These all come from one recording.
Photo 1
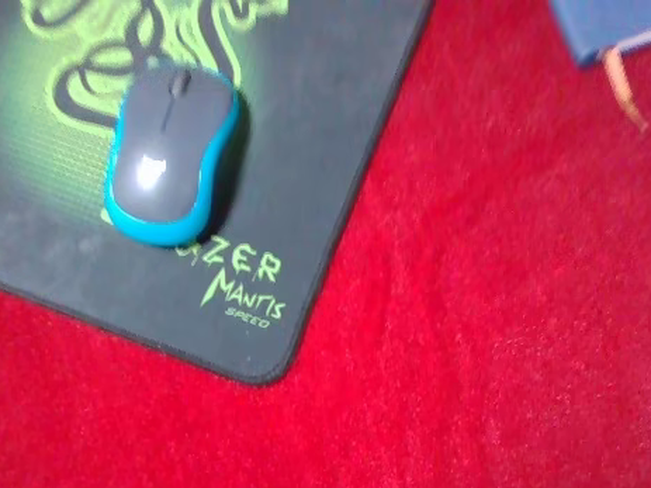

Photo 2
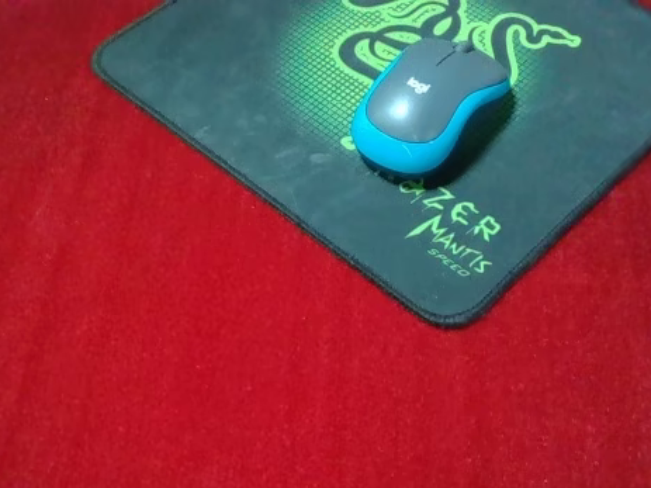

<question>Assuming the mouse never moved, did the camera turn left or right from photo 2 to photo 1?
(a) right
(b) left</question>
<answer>a</answer>
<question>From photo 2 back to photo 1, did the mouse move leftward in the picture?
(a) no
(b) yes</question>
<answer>b</answer>
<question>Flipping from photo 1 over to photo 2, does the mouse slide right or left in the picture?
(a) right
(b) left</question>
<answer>a</answer>
